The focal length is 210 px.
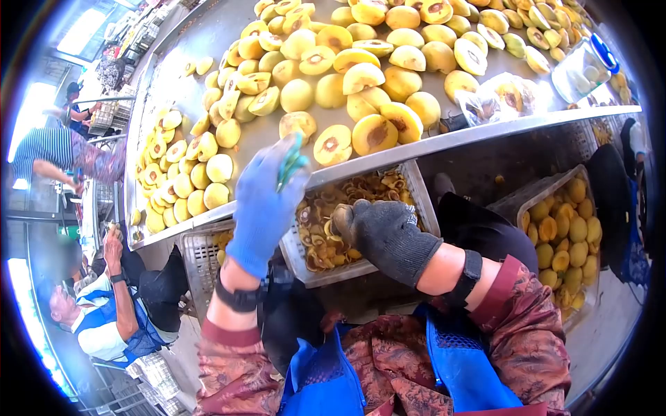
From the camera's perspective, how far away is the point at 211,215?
1.180ft

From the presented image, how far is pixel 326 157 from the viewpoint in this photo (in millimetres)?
304

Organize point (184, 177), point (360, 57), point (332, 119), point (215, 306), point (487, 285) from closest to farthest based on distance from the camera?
point (487, 285), point (215, 306), point (360, 57), point (332, 119), point (184, 177)

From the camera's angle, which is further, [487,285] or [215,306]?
[215,306]

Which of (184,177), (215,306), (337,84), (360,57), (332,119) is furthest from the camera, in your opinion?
(184,177)

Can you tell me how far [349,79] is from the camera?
0.28 metres

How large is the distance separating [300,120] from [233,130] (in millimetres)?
161

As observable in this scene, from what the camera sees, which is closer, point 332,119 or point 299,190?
point 299,190

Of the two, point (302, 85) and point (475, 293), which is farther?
point (302, 85)

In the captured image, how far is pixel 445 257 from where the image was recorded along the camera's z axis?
7.88 inches

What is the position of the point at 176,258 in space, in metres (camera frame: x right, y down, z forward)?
(-0.553, 0.189, 0.592)

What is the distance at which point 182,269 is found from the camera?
614mm

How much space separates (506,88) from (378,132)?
0.24m

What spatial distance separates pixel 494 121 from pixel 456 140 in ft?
0.28

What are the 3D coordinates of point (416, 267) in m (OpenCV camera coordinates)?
(0.090, 0.066, 0.209)

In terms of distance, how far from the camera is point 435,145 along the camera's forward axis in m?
0.25

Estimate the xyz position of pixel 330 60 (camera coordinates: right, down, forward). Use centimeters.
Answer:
(-0.3, -25.7, 31.7)

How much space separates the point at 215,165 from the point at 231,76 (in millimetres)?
220

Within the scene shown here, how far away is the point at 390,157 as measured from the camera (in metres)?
0.27

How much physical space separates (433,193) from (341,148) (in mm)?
464

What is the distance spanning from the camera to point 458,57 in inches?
9.78

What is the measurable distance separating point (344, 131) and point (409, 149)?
0.10m

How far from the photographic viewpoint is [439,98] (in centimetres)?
30.6
